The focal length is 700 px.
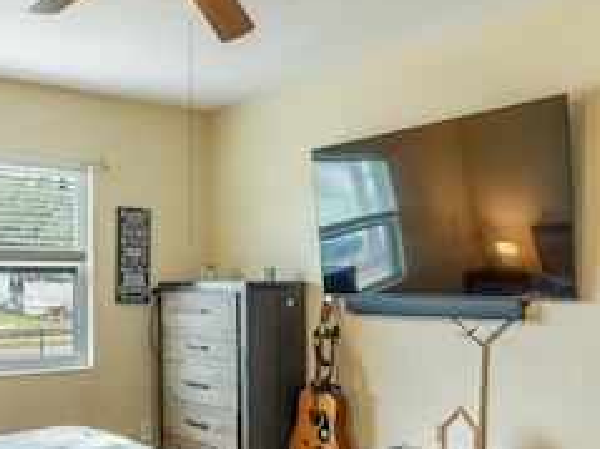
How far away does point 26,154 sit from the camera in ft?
13.3

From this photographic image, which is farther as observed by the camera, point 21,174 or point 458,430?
point 21,174

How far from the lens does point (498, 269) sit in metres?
3.17

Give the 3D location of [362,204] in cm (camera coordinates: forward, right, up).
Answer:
(373, 31, 9)

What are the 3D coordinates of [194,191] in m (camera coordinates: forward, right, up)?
(4.86, -0.76, 0.21)

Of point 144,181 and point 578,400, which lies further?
point 144,181

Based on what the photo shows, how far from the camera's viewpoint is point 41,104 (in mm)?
4151

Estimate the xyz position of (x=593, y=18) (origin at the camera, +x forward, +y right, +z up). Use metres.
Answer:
(3.02, 1.18, 0.82)

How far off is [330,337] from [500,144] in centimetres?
146

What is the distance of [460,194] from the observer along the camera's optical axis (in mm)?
3264

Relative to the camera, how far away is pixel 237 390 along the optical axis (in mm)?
3799

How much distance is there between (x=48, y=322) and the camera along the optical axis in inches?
163

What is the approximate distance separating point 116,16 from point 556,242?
7.01 ft

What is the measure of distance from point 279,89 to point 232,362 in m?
1.73

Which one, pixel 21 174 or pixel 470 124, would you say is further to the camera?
pixel 21 174

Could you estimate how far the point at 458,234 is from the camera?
3285mm

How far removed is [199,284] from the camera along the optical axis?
4.11 m

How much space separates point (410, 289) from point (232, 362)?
1083 mm

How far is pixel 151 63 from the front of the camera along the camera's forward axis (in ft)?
12.5

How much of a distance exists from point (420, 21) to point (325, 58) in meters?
0.66

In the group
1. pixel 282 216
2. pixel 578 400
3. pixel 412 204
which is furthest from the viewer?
pixel 282 216

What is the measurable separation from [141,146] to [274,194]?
3.18ft

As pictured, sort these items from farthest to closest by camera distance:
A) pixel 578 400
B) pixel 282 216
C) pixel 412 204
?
1. pixel 282 216
2. pixel 412 204
3. pixel 578 400
